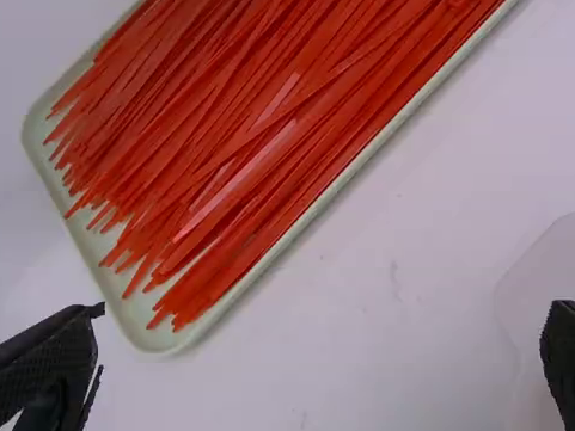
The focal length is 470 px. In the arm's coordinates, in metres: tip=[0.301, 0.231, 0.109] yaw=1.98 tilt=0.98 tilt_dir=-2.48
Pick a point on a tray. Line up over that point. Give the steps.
Tray: pixel (163, 334)
Spot straight below the gripper: (434, 369)
Gap right in the picture: about -0.151 m
Gap up in the picture: about 0.021 m
Picture right, in the arm's axes = (cos(yaw), sin(yaw)) = (cos(1.98), sin(1.98)) = (-0.398, 0.917)
Picture up, in the arm's axes = (-sin(yaw), cos(yaw)) = (-0.917, -0.398)
Move = gap right * picture right + gap up * picture up = -0.151 * (-0.398, 0.917) + 0.021 * (-0.917, -0.398) = (0.041, -0.147) m
New position = tip + move = (0.301, 0.231) + (0.041, -0.147) = (0.342, 0.084) m
Distance to move = sqrt(0.041^2 + (-0.147)^2) = 0.153 m
Lined up before the move (within 0.02 m)? 0.153 >= 0.02, so no
